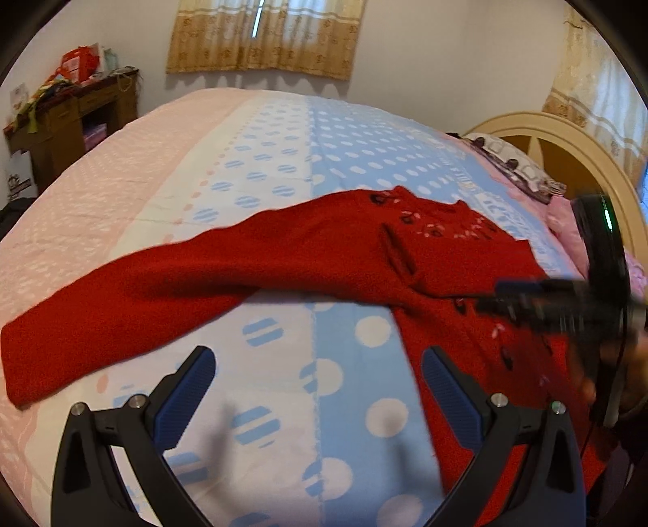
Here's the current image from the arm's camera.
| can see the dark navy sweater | no |
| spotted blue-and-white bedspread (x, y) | 352,162 |
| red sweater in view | yes |
